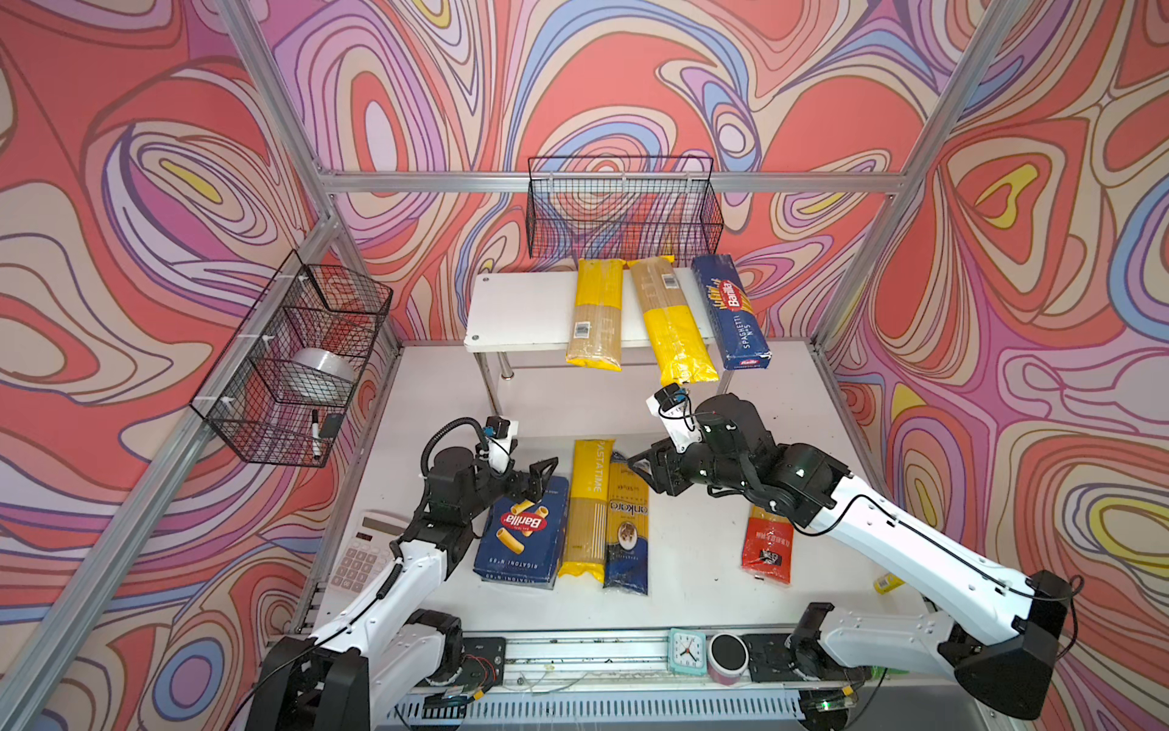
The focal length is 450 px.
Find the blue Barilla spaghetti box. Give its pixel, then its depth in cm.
(744, 346), 69.0 cm
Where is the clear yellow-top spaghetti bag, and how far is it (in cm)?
(596, 342), 72.4 cm
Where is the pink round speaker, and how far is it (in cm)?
(727, 654), 70.9 cm
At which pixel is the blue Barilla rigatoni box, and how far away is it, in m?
(520, 544), 0.812 m
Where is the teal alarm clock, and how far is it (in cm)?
(687, 647), 74.8 cm
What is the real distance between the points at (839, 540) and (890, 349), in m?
0.699
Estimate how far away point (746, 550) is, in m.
0.870
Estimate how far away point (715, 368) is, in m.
0.692
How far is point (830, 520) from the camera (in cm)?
47.2
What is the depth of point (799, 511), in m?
0.492
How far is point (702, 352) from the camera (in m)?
0.705
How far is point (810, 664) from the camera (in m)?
0.657
